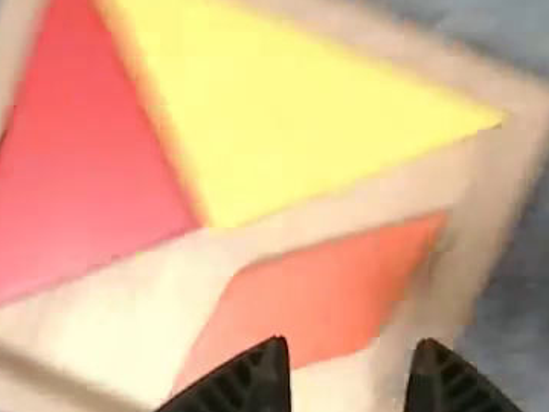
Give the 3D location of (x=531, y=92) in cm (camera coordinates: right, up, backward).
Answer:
(5.6, 2.5, -14.7)

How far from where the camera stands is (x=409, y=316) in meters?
0.156

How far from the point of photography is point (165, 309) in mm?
169

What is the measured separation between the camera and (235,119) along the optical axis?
159 millimetres

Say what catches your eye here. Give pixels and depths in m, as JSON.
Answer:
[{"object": "yellow triangle", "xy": [272, 99], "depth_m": 0.156}, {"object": "tray", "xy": [514, 183], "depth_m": 0.148}]

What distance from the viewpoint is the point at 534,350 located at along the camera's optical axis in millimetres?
156

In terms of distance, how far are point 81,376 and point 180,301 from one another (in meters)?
0.030

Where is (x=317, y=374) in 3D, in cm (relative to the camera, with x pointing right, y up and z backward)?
(1.0, -4.1, -16.4)

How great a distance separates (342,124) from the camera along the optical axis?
6.08 inches

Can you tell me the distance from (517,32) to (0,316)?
0.140m

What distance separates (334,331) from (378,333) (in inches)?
0.41

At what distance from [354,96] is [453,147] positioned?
25 millimetres

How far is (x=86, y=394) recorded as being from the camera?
16.8cm

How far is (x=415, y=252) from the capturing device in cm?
15.7

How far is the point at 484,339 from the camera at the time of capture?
158 millimetres
